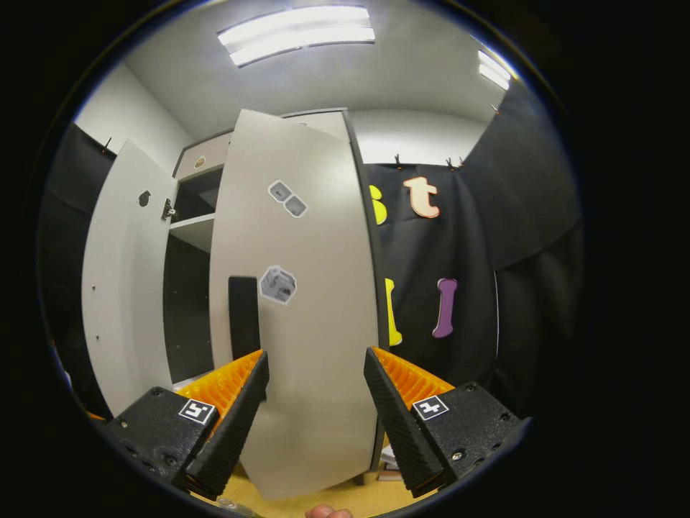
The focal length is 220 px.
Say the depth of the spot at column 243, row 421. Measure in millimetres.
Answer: 66 mm
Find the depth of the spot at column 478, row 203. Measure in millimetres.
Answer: 853 mm
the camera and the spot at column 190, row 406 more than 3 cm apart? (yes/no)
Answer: yes
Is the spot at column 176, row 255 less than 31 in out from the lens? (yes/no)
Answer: yes
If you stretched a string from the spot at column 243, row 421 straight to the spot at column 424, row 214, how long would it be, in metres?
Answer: 0.926 m
